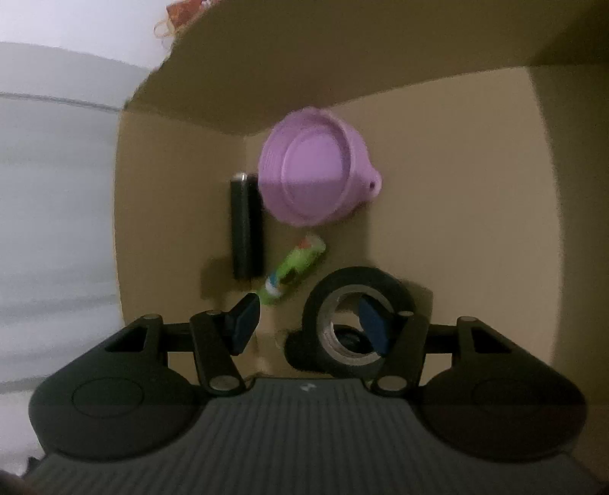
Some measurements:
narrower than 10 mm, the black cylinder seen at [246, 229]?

no

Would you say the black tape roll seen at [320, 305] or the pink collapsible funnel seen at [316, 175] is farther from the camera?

the pink collapsible funnel

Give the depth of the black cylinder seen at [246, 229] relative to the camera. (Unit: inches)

8.1 in

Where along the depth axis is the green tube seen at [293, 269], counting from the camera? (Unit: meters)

0.186 m

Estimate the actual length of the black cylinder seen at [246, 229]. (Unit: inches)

3.1 in

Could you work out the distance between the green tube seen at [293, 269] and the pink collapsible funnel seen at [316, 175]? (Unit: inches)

2.5 in

